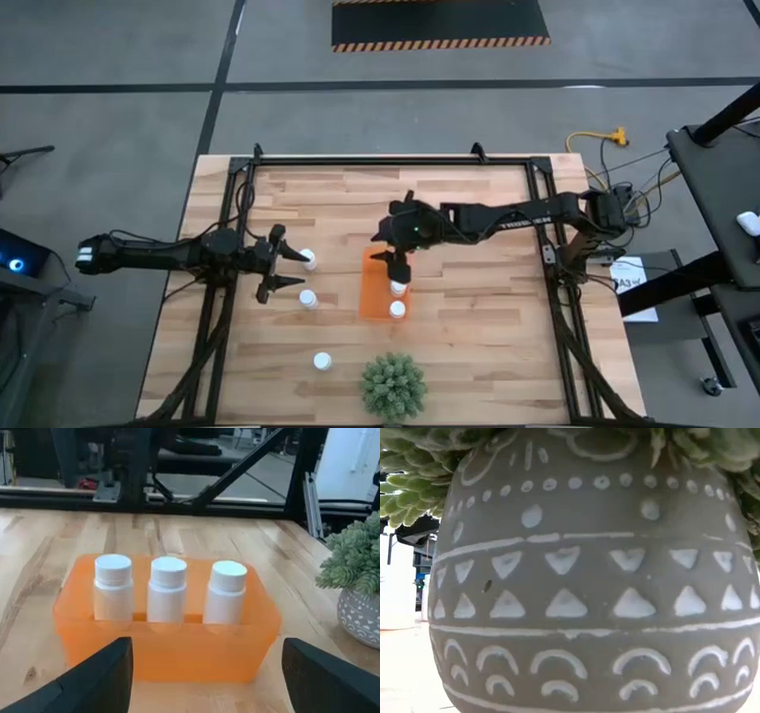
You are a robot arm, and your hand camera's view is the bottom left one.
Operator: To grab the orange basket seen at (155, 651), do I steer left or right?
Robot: Left, judging by the image.
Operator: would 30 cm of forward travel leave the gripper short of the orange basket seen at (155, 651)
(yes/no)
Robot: no
